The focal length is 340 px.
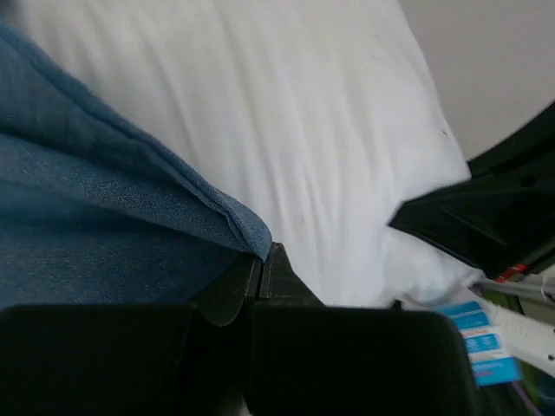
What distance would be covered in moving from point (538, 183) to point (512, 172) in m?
0.01

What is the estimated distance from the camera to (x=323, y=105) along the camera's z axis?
0.19 meters

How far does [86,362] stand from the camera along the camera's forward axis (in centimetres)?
3.0

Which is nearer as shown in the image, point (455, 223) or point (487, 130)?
point (455, 223)

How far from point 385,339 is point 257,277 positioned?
0.07 meters

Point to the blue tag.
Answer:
(475, 342)

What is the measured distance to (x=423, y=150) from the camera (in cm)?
20.3

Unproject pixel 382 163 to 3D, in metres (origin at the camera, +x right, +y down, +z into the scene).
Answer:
(0.060, -0.027, 0.194)

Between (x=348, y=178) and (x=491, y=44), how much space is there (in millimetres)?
477

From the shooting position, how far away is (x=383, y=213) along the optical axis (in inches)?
7.93

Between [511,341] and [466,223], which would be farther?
[511,341]

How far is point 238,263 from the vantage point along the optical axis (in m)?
0.11

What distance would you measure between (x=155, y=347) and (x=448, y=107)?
0.68 m

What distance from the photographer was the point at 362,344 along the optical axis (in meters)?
0.03

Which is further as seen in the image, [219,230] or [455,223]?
[455,223]

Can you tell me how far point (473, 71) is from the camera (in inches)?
21.16

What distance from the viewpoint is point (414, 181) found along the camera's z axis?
0.20m

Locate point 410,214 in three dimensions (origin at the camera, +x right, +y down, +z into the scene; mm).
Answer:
(81, 2, 206)
